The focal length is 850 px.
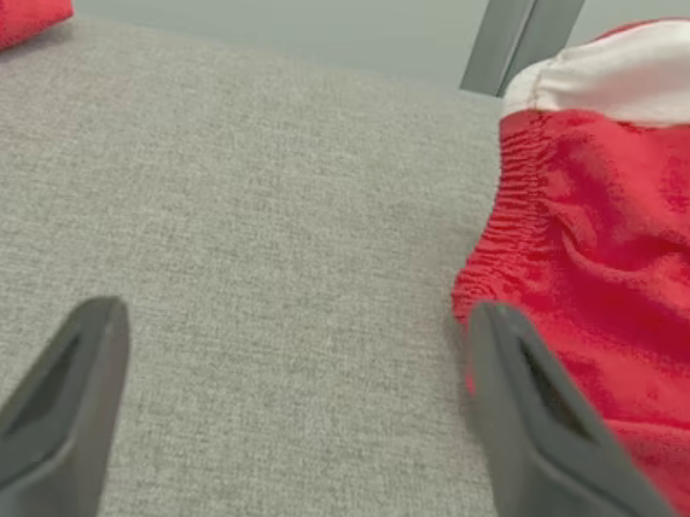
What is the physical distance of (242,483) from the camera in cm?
19.9

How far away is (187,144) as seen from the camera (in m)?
0.31

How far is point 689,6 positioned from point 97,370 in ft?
2.40

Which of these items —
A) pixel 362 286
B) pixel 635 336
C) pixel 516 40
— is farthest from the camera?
pixel 516 40

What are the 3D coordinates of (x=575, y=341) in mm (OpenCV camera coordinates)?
(59, 21, 223)

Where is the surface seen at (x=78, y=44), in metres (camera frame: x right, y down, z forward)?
(-0.119, -0.097, 0.373)

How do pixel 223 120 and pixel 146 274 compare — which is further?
pixel 223 120

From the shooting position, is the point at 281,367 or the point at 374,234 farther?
the point at 374,234

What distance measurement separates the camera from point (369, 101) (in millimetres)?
391

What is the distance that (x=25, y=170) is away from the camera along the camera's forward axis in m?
0.28

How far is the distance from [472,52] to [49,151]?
0.52 metres

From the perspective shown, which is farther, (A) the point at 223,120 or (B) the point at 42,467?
(A) the point at 223,120

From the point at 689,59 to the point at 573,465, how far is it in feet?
0.57

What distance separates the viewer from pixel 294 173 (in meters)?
0.31

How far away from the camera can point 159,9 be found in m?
0.71

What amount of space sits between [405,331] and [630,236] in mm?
69

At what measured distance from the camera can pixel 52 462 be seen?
0.08m

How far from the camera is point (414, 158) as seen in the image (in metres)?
0.35

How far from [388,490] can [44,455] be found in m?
0.14

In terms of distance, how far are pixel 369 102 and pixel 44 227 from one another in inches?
7.19

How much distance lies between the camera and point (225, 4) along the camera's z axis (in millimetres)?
708

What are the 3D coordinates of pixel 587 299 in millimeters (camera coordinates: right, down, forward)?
(63, 11, 226)

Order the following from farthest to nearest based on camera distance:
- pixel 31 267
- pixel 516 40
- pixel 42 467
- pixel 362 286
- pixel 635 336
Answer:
pixel 516 40 → pixel 362 286 → pixel 31 267 → pixel 635 336 → pixel 42 467
